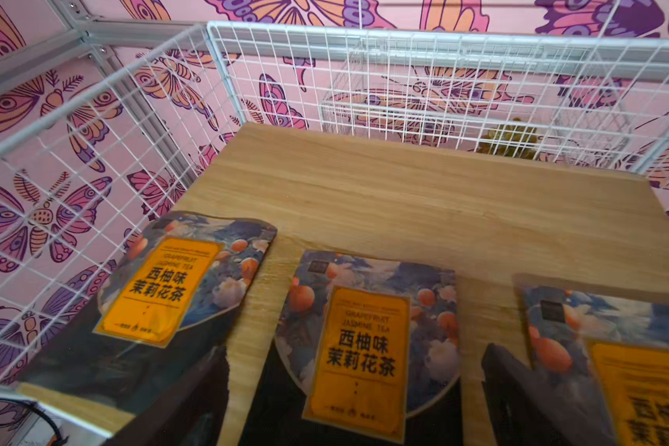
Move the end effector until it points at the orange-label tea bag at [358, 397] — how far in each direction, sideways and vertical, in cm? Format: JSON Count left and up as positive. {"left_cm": 0.0, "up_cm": -1.7}
